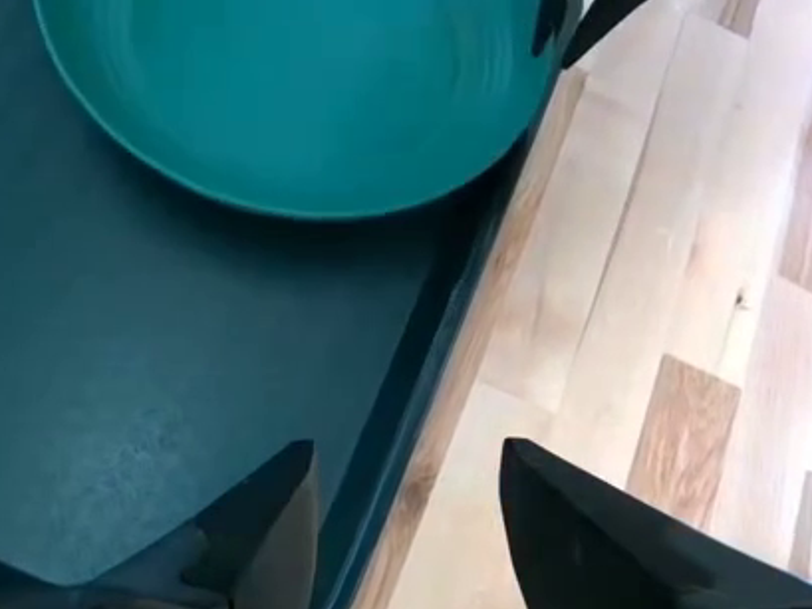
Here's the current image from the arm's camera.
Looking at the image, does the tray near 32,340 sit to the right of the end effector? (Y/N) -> N.
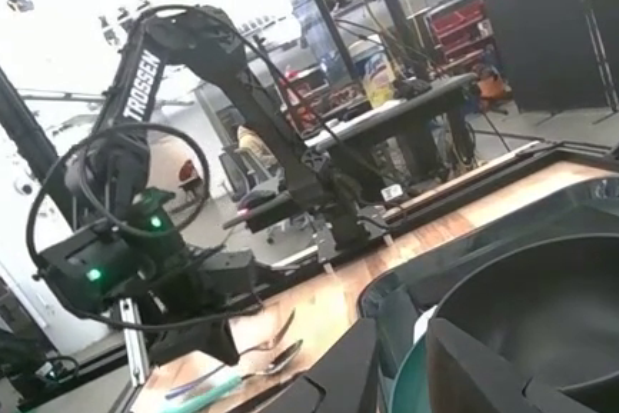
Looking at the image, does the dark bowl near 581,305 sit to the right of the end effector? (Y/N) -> Y.
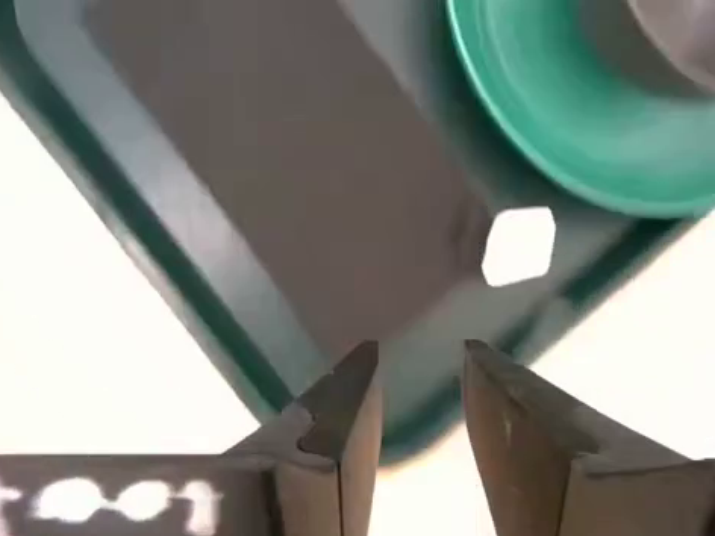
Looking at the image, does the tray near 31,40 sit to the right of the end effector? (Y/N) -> N.
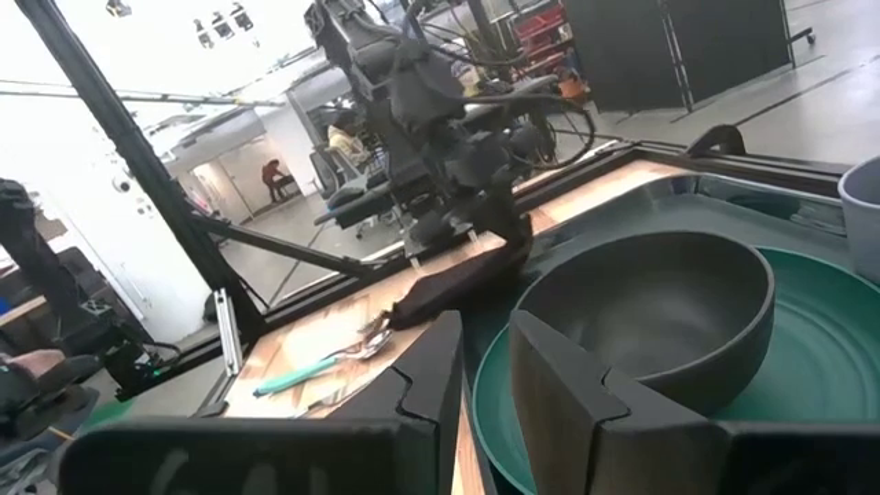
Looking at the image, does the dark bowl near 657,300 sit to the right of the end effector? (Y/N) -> Y.
